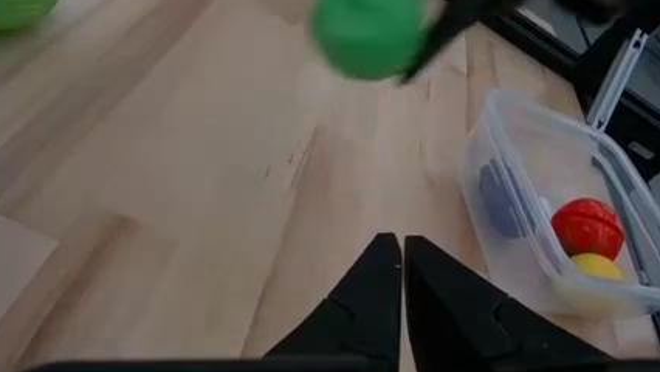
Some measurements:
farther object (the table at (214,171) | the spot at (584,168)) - the spot at (584,168)
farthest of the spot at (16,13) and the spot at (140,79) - the spot at (140,79)
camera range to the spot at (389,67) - 20.5 cm
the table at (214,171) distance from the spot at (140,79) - 7.5 cm
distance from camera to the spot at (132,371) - 3.6 cm
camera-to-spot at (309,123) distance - 35.8 cm
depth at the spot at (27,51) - 27.8 cm
